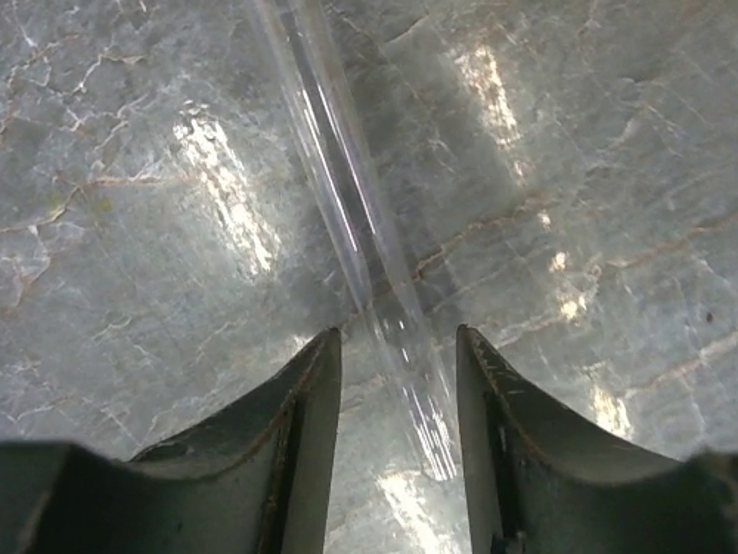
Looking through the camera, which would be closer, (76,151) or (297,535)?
(297,535)

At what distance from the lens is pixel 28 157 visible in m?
0.138

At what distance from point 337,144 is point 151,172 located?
4.4 centimetres

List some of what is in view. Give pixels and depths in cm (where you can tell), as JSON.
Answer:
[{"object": "worktop", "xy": [101, 136], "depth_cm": 13.6}, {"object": "clear glass tube", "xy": [344, 203]}]

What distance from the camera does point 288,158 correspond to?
0.137m

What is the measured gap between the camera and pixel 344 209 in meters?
0.142

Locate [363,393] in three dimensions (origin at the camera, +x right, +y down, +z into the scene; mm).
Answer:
(-1, 33, 164)

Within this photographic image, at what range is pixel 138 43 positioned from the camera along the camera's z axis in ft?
0.418

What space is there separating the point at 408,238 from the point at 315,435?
0.186 ft

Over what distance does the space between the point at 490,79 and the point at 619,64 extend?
0.097 feet

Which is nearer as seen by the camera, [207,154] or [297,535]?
[297,535]

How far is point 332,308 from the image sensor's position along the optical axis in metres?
0.153

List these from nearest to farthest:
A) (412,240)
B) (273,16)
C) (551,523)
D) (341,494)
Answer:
(551,523) → (273,16) → (412,240) → (341,494)

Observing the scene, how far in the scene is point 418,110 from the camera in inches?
5.20

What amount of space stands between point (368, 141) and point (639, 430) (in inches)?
4.61

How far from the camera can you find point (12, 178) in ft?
0.459

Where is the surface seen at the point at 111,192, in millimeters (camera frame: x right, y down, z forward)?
(-61, -20, 141)

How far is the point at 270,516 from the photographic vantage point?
75mm
